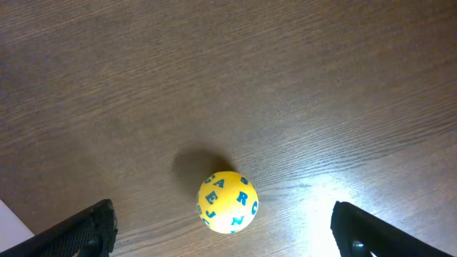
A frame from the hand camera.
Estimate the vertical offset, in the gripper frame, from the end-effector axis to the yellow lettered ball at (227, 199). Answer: Down by 0.09m
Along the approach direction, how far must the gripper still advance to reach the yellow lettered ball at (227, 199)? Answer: 0.11m
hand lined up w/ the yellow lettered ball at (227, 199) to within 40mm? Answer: Nope
